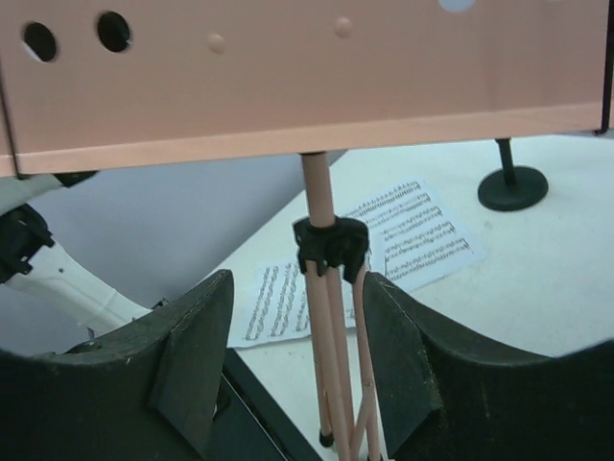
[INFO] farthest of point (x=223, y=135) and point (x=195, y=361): Point (x=223, y=135).
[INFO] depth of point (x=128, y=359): 2.4 inches.
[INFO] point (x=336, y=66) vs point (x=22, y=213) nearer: Point (x=336, y=66).
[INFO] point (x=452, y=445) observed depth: 2.7 inches.
